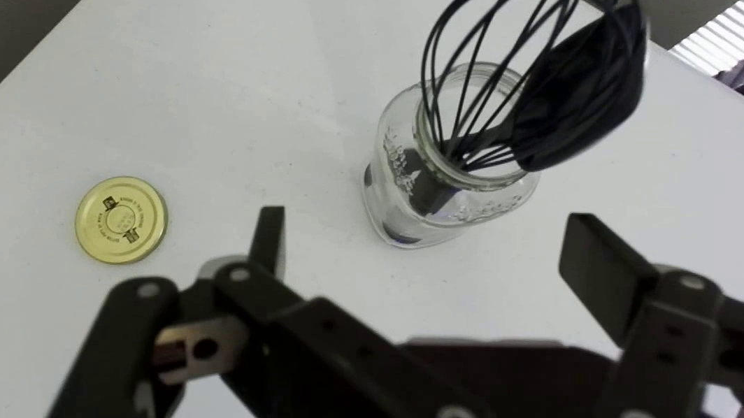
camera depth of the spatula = 8 in.
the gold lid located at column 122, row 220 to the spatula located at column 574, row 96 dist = 12 in.
